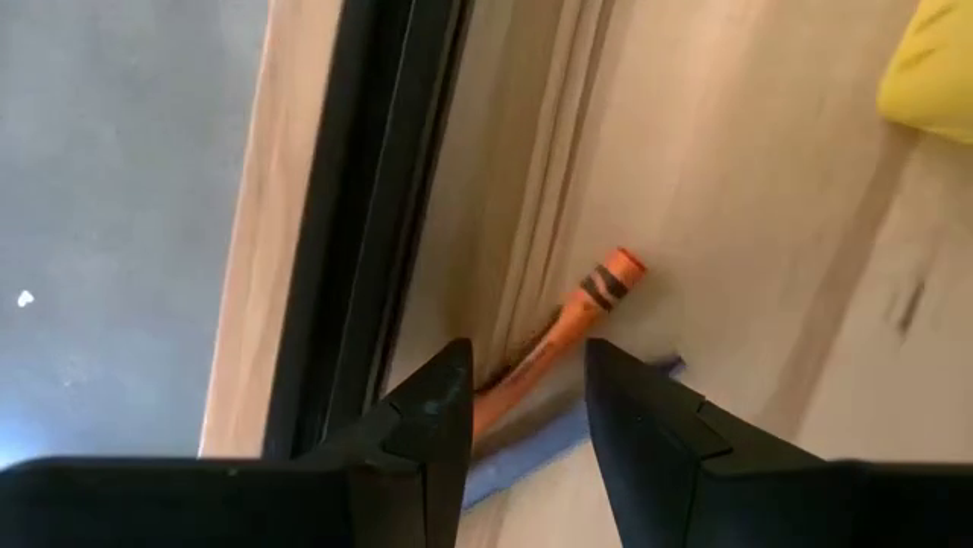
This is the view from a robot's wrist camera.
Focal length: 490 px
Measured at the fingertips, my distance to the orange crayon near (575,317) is 1.4 cm.
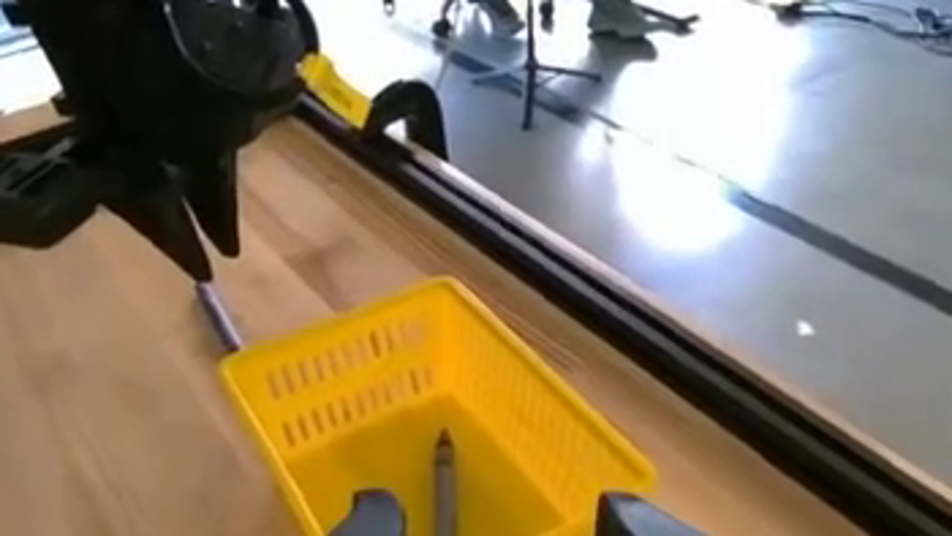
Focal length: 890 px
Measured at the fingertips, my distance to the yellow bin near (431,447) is 28.8 cm.
